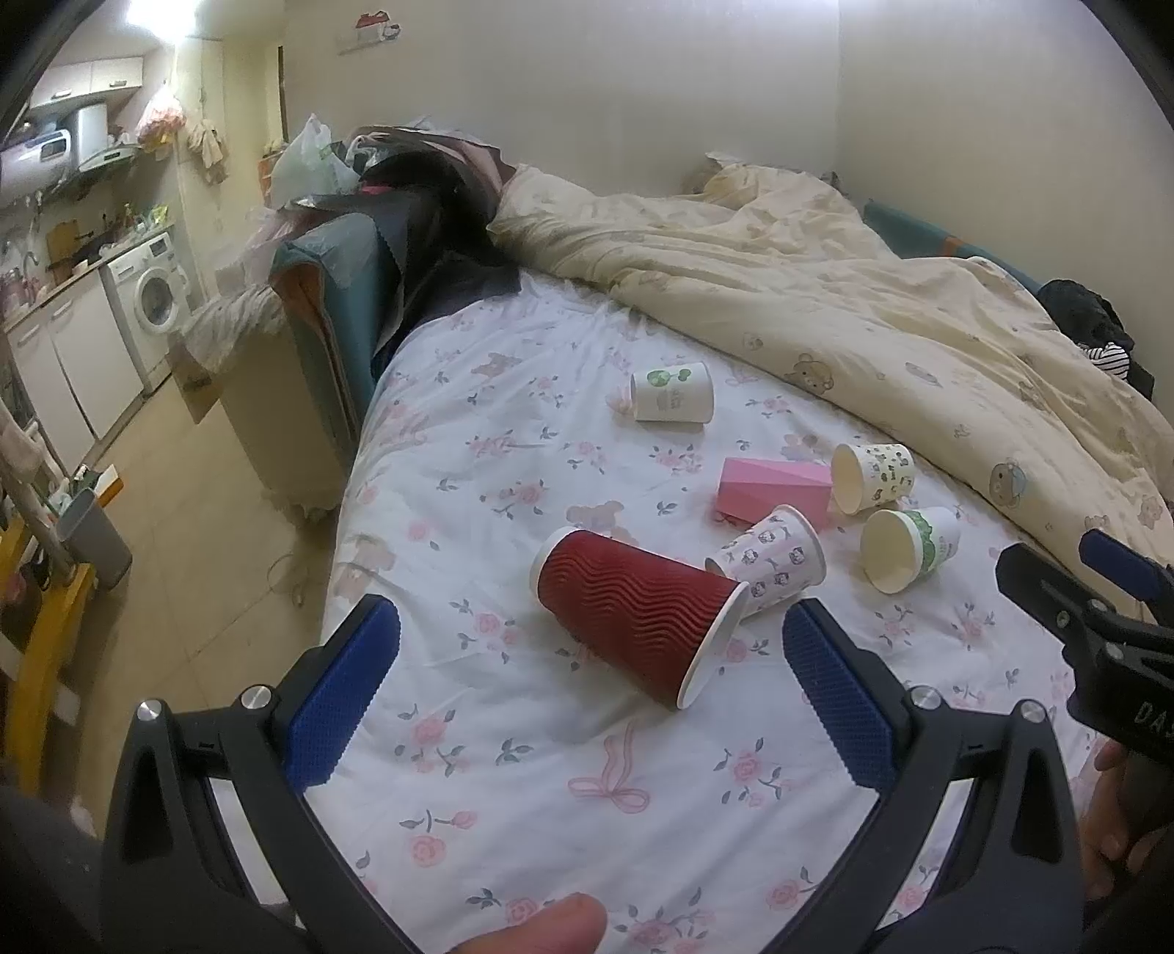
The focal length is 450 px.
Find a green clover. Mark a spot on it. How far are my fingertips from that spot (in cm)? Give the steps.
Where the fingertips would meet: pixel (588, 588), depth ≈ 13.1 cm
Green clover: pixel (672, 393), depth ≈ 44.8 cm
Ahead = object depth − fingertip depth = 44.8 − 13.1 = 31.7 cm
Right of the fingertips ≈ 8.4 cm
Down from the fingertips ≈ -11.2 cm
Distance = √(ahead² + right² + down²) = √(31.7² + 8.4² + (-11.2)²) = 34.7 cm
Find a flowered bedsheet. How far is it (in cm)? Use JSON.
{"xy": [514, 771], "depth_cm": 21.9}
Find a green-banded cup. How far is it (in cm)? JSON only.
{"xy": [910, 547], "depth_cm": 28.0}
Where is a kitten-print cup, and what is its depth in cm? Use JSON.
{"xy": [771, 562], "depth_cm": 28.1}
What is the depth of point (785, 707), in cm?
24.9
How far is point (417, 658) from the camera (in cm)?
26.3
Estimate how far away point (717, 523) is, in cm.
37.7
